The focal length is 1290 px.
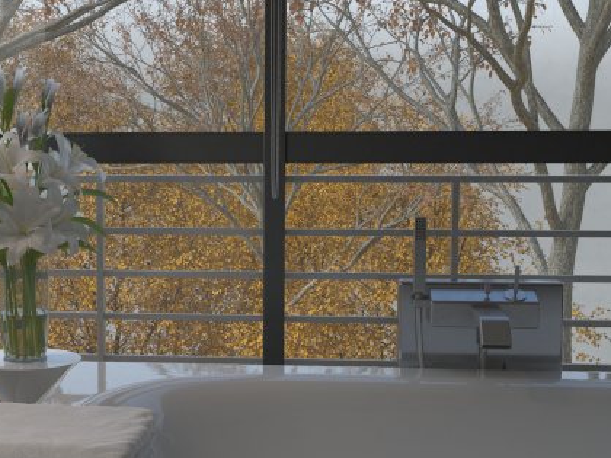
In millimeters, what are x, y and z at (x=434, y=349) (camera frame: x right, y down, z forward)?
(319, 305, 3317)

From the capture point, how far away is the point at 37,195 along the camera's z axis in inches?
128

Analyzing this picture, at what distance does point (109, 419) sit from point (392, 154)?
6.09 ft

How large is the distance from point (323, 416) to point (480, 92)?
270cm

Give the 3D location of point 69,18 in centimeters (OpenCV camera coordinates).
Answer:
(-275, -247, 1490)

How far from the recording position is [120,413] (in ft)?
7.12

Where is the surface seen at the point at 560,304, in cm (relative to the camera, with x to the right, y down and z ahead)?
(62, 19, 331)

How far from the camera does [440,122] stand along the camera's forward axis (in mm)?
18970

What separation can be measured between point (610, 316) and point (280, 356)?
1.96 m

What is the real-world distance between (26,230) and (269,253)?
2.81 ft

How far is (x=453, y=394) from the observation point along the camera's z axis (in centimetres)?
310

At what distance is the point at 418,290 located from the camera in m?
3.27

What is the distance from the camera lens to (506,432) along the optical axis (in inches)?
121

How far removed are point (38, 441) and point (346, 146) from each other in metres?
2.00

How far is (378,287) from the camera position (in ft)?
116

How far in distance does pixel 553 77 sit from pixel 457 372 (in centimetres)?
255

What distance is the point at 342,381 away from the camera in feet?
10.3

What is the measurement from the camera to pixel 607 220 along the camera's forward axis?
5392 millimetres
